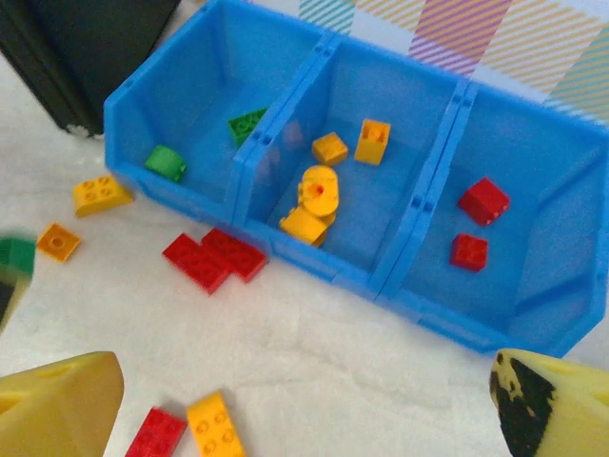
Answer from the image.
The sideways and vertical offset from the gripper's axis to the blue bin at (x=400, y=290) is 3.4 inches right and 4.8 inches down.
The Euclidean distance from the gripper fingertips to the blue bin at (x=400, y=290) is 10.0 inches.
